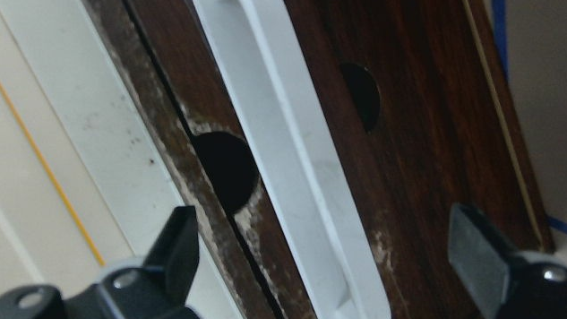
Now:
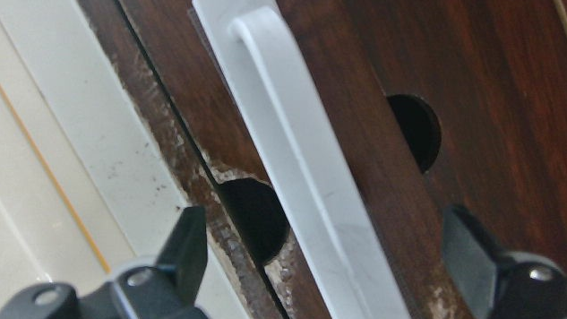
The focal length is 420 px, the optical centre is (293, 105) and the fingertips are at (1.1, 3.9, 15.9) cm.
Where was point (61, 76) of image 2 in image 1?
[35, 21]
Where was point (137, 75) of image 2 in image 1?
[119, 26]
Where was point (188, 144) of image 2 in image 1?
[166, 97]
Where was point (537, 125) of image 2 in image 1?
[450, 96]
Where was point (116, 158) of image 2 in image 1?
[92, 109]
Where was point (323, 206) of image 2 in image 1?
[302, 145]
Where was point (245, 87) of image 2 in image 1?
[224, 44]
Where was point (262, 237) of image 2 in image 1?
[232, 186]
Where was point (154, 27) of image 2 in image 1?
out of view
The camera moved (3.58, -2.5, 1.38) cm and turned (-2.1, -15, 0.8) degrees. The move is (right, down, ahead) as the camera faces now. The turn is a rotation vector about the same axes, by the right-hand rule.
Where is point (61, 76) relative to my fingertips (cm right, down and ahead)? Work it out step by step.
Same point in image 1: (35, 21)
Lens distortion: small
With the camera's turn undone = (35, 21) rotated by (2.1, 15, -0.8) degrees = (166, 18)
Disparity in x = 166 − 61 = 105 px
Pixels from centre = 166 − 293 = -127 px
Depth = (focal length × move right − pixels from centre × move ahead) / disparity = (420 × 3.58 − (-127) × 1.38) / 105 = (1503.6 − (-175.26)) / 105 = 1678.86 / 105 = 16.0 cm
Right of the camera = (x − centre x) × depth / focal length = (61 − 293) × 16.0 / 420 = -8.8 cm
Down from the camera = (y − centre y) × depth / focal length = (76 − 105) × 16.0 / 420 = -1.1 cm
Offset = (right, down, depth) − fingertips = (-8.8, -1.1, 16.0) − (1.1, 3.9, 15.9) = (-9.9, -5.0, 0.1) cm
Would closing now pinch that exact spot? no
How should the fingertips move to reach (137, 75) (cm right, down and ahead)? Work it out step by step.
Same point in image 1: (119, 26)
Lens distortion: small
With the camera's turn undone = (119, 26) rotated by (2.1, 15, -0.8) degrees = (236, 17)
Disparity in x = 236 − 137 = 99 px
Pixels from centre = 236 − 293 = -57 px
Depth = (focal length × move right − pixels from centre × move ahead) / disparity = (420 × 3.58 − (-57) × 1.38) / 99 = (1503.6 − (-78.66)) / 99 = 1582.26 / 99 = 16.0 cm
Right of the camera = (x − centre x) × depth / focal length = (137 − 293) × 16.0 / 420 = -5.9 cm
Down from the camera = (y − centre y) × depth / focal length = (75 − 105) × 16.0 / 420 = -1.1 cm
Offset = (right, down, depth) − fingertips = (-5.9, -1.1, 16.0) − (1.1, 3.9, 15.9) = (-7.0, -5.0, 0.1) cm
Would closing now pinch that exact spot? no
